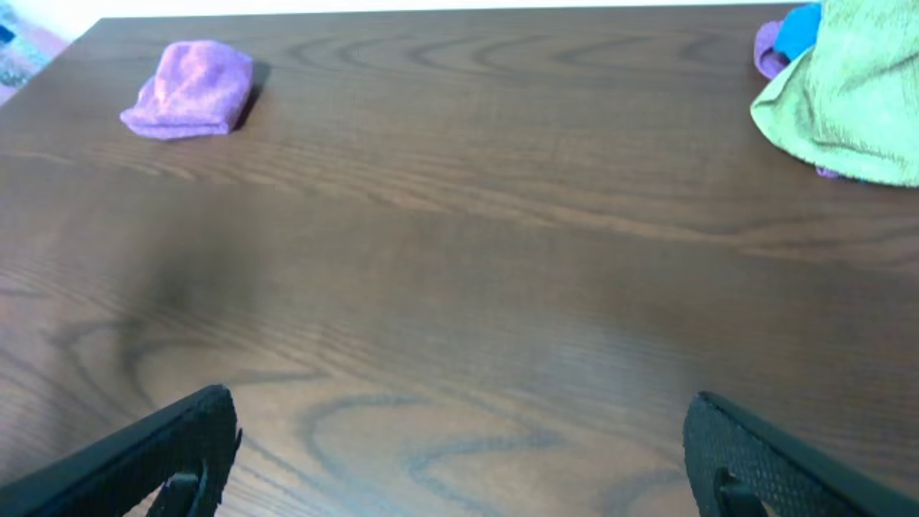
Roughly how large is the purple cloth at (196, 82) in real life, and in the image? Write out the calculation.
Actual size ≈ 14.3 cm
Opposite edges: (168, 138), (217, 41)
Apparent size = √((217 - 168)² + (138 - 41)²) = 109 px
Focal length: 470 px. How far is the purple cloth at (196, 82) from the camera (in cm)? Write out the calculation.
Depth = focal length · actual size / apparent size = 470 · 14.3 / 109 = 61.7 cm
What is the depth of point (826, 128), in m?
0.37
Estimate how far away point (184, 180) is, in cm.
57.0
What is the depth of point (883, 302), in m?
0.33
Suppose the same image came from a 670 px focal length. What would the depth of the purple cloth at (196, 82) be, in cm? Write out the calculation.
Depth = focal length · actual size / apparent size = 670 · 14.3 / 109 = 87.9 cm
